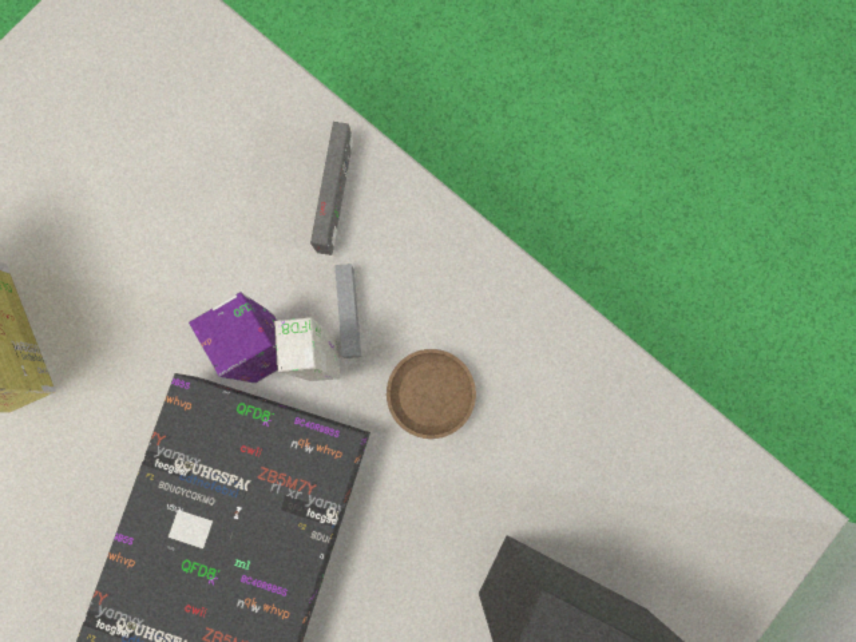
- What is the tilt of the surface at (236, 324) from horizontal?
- 0°
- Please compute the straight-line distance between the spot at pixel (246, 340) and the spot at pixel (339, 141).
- 172 mm
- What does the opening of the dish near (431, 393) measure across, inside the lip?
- 59 mm
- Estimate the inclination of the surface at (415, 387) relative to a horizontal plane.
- 0°
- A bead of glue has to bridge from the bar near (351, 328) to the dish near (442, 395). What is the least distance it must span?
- 27 mm
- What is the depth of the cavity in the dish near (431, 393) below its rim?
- 13 mm
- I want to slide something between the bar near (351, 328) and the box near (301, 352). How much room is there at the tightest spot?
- 5 mm
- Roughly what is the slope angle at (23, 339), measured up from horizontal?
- 90°
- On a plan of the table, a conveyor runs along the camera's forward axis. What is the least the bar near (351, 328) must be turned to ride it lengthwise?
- 8°
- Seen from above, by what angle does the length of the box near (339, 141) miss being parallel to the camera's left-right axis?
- 81°
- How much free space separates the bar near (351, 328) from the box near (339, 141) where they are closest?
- 13 mm
